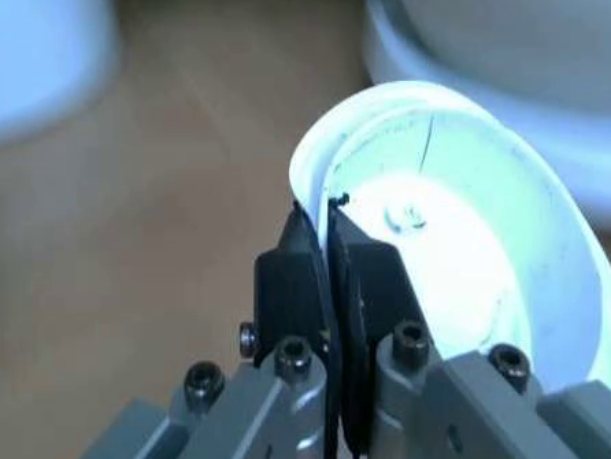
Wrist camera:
point (88, 318) z-depth	408 mm.
distance to point (181, 76) minus distance to point (591, 6)	371 mm.
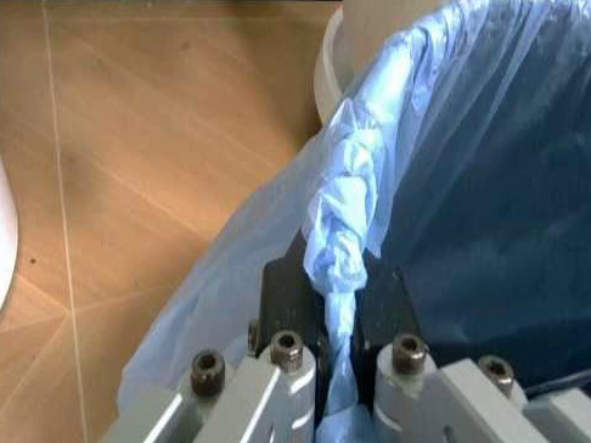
the bunched bag at (338, 218) z-depth	97 mm.
distance to point (116, 264) minus distance to point (22, 436)	106 mm.
